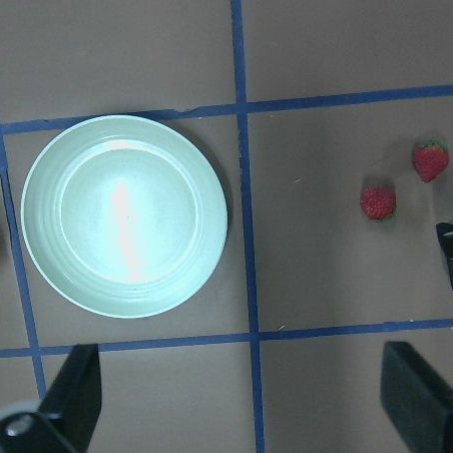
[request] The plate — how wide is it in reality? I need it in centimeters. Just the number.
[reply] 19.7
[request] depth of the strawberry seen at column 431, row 159
I need it in centimeters. Just the number.
[reply] 42.7
